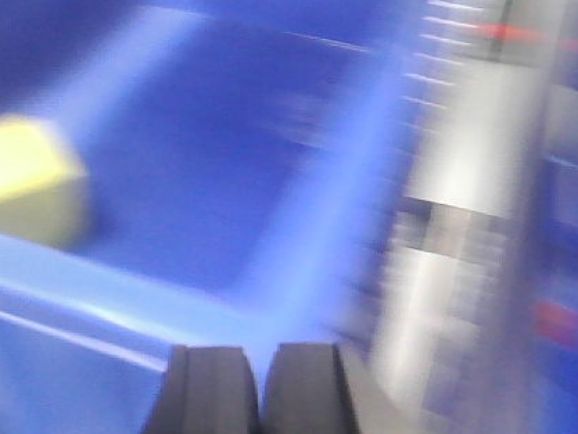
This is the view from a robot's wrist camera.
Q1. In this picture, how far from the camera is the blue crate at (234, 160), in centimeters? Round it.
A1. 50 cm

Q2. Find the depth of the yellow foam block at (7, 176). Answer in centimeters. Round it.
A2. 38 cm

Q3. What is the range offset of the point at (137, 45) behind the point at (356, 390), in centimeters? Round it.
A3. 51 cm

Q4. Of the point at (15, 164) and the point at (160, 332), which has the smaller depth?
A4. the point at (160, 332)

